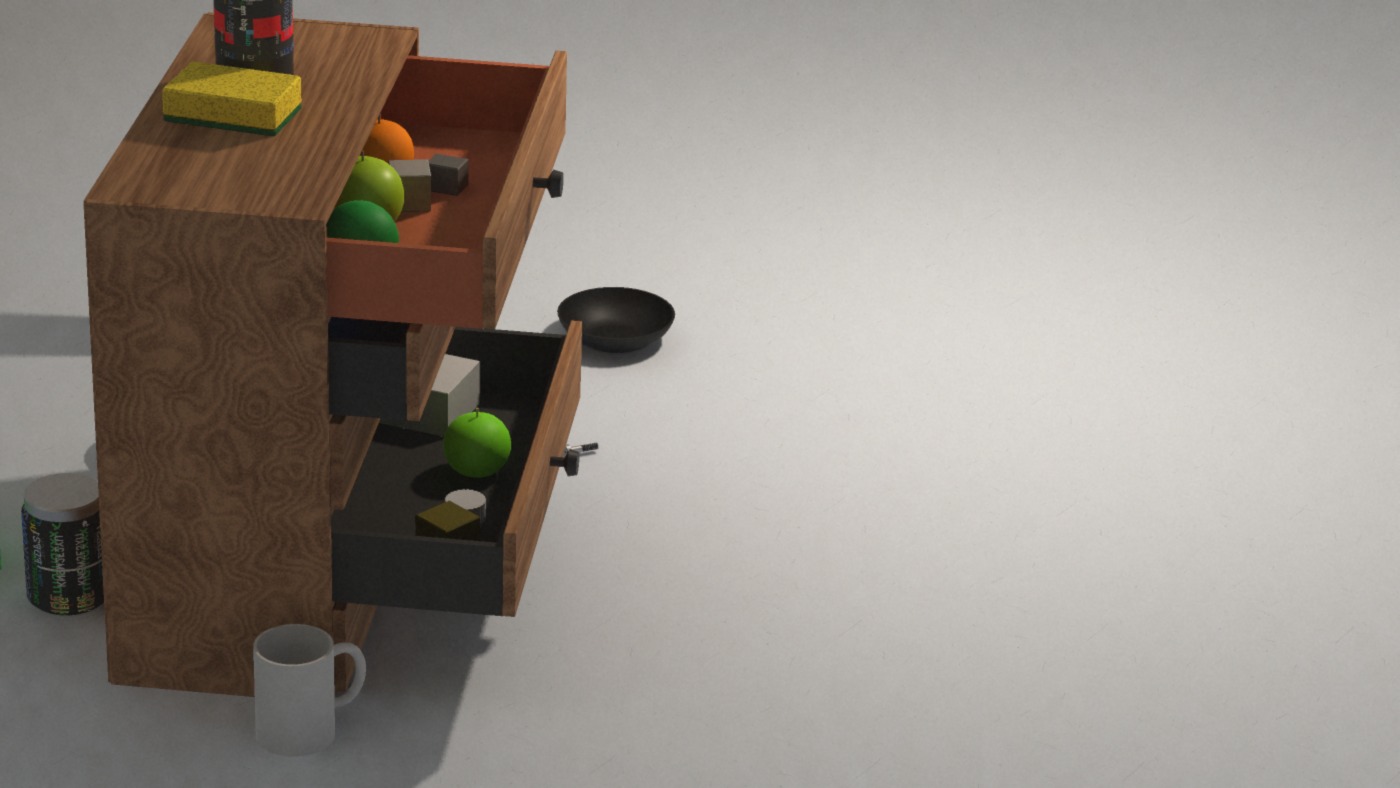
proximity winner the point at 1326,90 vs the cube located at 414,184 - the cube located at 414,184
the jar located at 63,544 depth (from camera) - 3.43 meters
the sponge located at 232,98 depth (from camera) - 3.27 meters
